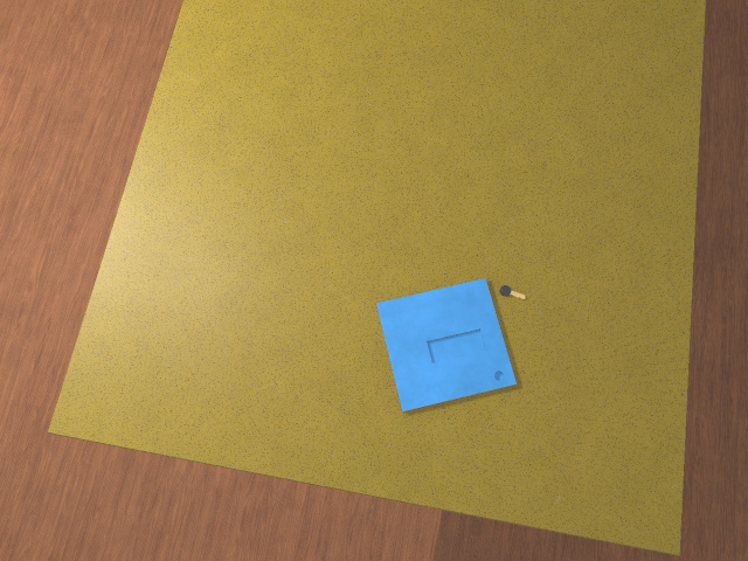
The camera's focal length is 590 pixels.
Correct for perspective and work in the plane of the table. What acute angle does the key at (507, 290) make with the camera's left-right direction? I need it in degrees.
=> 13
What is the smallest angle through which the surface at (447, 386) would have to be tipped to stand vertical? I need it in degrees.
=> 90
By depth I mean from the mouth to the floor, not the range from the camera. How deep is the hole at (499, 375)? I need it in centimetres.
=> 0.6
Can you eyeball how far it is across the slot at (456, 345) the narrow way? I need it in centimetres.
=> 3.8
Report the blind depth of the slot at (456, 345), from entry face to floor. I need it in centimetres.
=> 0.4
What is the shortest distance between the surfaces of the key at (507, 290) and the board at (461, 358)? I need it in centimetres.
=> 1.9
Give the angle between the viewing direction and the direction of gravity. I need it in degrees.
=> 15
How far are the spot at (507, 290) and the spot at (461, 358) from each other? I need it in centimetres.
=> 14.9
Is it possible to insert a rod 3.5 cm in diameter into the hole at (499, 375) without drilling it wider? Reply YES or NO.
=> NO
